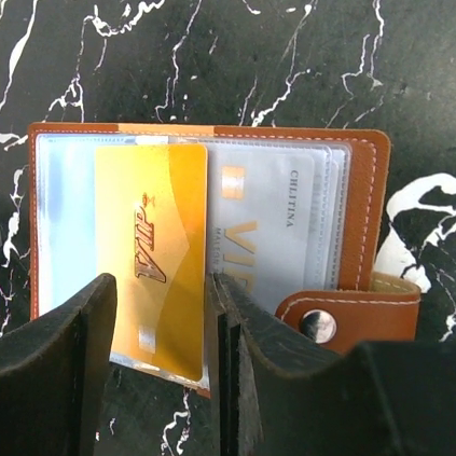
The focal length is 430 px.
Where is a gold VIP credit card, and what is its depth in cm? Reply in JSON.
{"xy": [155, 254], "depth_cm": 15.8}
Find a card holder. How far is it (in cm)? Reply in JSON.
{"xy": [368, 208], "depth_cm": 11.8}
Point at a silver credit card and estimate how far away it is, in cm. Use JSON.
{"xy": [268, 230], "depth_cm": 13.4}
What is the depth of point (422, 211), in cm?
12.0
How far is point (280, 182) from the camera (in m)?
0.130
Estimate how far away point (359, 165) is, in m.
0.118
